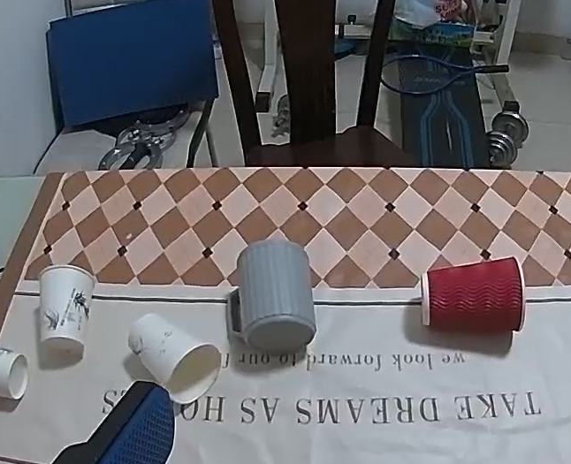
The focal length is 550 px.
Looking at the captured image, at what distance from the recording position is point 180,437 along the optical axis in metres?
0.556

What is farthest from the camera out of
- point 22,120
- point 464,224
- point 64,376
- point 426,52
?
point 426,52

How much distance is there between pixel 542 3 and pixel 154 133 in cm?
197.5

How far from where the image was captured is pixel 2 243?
0.769 meters

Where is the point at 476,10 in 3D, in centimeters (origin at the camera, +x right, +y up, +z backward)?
(77.8, 95.2, -208.0)

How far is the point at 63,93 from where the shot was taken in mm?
1393

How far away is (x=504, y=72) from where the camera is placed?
6.886 feet

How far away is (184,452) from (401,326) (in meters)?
0.289

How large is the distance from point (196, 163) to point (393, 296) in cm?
83.6

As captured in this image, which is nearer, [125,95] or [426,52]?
[125,95]

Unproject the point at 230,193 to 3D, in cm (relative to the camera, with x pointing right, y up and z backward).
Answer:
(-8.1, 5.5, -79.4)

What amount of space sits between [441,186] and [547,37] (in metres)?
2.136

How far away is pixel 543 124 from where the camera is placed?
6.729ft

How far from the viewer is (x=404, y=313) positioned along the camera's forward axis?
0.640m

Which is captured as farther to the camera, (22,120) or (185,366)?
(22,120)

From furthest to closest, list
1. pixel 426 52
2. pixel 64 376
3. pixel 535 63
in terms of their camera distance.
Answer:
pixel 535 63, pixel 426 52, pixel 64 376

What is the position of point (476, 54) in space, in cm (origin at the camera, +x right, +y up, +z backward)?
(80.4, 77.7, -217.0)

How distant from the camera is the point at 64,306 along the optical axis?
24.04 inches

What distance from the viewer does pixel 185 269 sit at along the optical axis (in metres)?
0.710

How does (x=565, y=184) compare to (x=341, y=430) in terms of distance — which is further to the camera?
(x=565, y=184)

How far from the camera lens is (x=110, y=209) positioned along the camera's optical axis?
79.3 centimetres

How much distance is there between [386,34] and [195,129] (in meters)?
0.545

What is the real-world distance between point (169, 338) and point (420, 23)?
180.6cm
